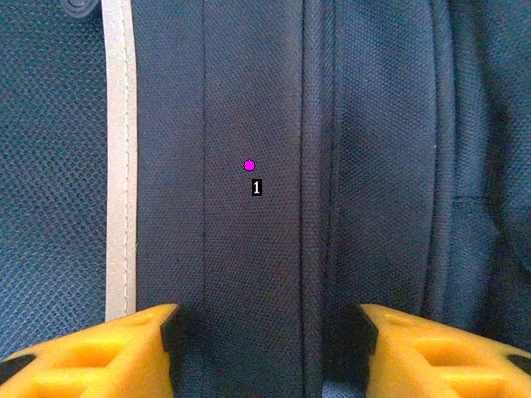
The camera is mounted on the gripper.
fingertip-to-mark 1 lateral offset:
0.5 centimeters to the left
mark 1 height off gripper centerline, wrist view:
4.3 centimeters up
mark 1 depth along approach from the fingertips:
1.0 centimeters
